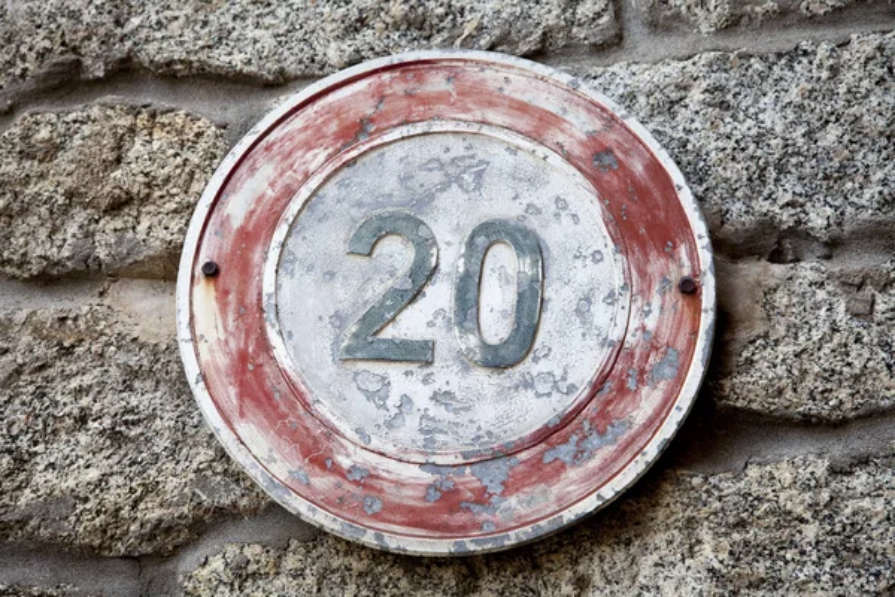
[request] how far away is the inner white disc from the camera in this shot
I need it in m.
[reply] Around 1.23 metres.
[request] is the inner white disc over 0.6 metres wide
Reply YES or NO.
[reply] NO.
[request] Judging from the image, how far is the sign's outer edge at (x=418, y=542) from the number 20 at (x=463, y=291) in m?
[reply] Around 0.19 metres.
